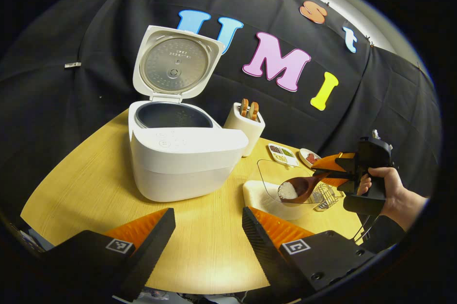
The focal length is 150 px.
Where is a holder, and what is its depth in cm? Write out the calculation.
Position in the image: (252, 127)
Edge pixels: (225, 123), (259, 137)
Span in pixels = √((259 − 225)² + (137 − 123)²) = 37 px
Real span ≈ 13.8 cm
Distance = focal length × real span / span in pixels = 150 × 13.8 / 37 = 55.9 cm
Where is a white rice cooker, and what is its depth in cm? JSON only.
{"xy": [185, 151], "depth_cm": 23.6}
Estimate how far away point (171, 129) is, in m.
0.25
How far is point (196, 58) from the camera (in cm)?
40.3
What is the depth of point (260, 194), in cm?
39.1
